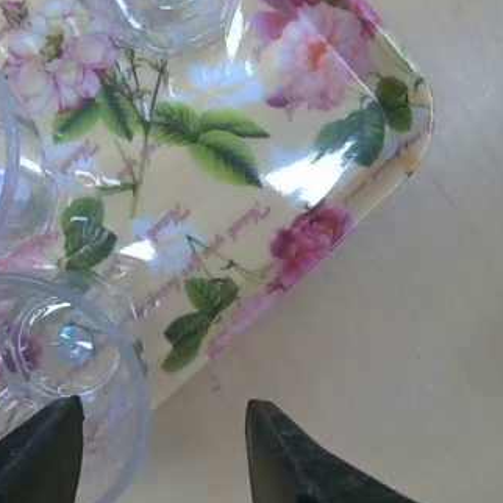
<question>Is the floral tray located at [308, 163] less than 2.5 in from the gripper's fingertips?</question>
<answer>nope</answer>
